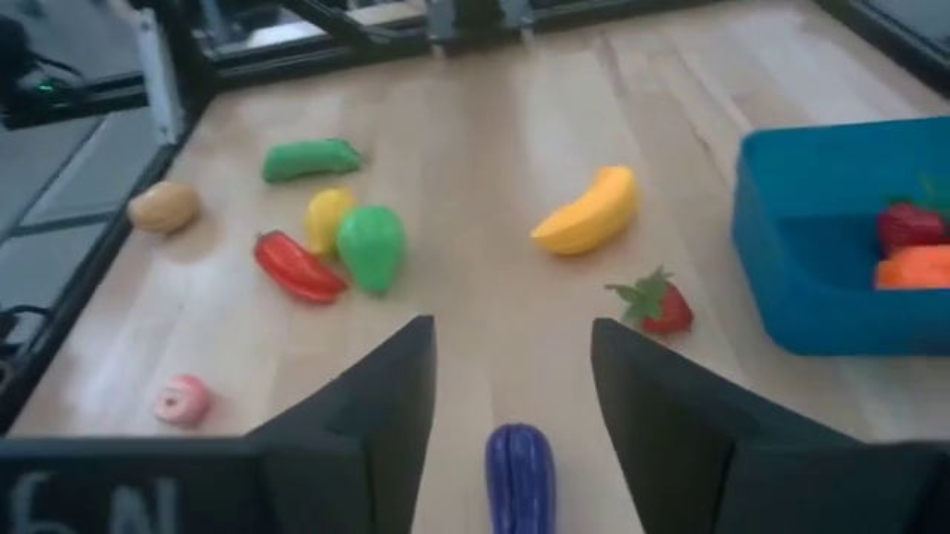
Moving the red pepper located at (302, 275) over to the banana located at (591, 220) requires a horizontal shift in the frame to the right.
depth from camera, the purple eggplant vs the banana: closer
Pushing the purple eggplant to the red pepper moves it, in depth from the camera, farther
